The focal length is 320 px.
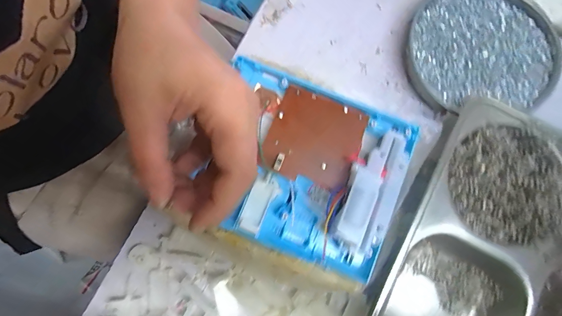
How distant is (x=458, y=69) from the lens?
0.312m

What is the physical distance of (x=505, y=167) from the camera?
0.844 feet

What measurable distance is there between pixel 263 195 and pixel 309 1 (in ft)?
0.694

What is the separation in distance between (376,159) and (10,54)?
22.7 centimetres

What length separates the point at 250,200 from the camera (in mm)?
245

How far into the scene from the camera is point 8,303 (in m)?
0.538

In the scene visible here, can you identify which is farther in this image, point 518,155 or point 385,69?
point 385,69

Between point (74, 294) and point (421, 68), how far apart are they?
2.138 feet

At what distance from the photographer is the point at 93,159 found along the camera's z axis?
13.49 inches

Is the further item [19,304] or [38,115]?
[19,304]

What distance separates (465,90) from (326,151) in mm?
156

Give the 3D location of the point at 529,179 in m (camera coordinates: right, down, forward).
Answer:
(0.195, 0.017, 0.253)

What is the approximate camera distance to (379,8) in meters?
0.331

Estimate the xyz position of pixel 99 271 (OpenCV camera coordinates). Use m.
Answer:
(-0.333, 0.210, 0.594)

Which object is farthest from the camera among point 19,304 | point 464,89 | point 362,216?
point 19,304

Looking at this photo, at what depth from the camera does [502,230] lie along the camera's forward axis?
10.07 inches

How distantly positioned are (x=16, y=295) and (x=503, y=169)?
72.4 cm

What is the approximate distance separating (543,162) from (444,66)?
11.9 cm

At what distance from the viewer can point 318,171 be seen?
0.850ft

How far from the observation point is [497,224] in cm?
25.7

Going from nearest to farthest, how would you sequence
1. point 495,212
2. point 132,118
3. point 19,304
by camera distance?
point 132,118, point 495,212, point 19,304

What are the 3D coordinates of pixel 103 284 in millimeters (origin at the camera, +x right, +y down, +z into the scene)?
(-152, 108, 276)

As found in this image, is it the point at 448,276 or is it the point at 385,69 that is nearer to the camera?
the point at 448,276
